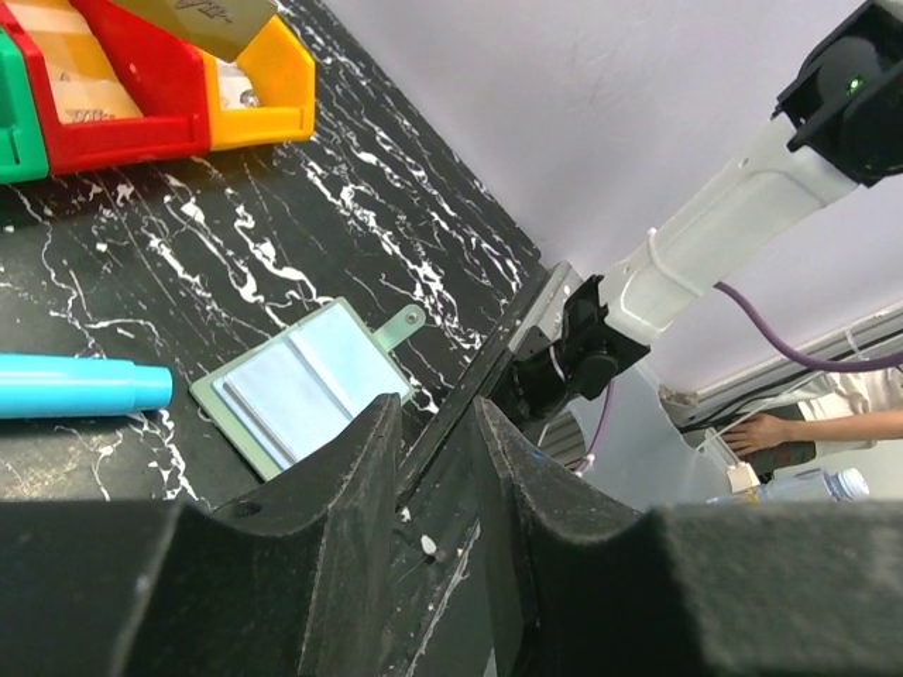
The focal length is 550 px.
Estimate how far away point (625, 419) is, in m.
0.716
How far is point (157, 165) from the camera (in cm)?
42.4
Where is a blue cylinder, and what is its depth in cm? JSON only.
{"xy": [43, 387], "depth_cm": 27.4}
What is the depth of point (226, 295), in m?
0.409
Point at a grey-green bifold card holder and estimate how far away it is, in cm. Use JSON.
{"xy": [280, 401], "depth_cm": 38.5}
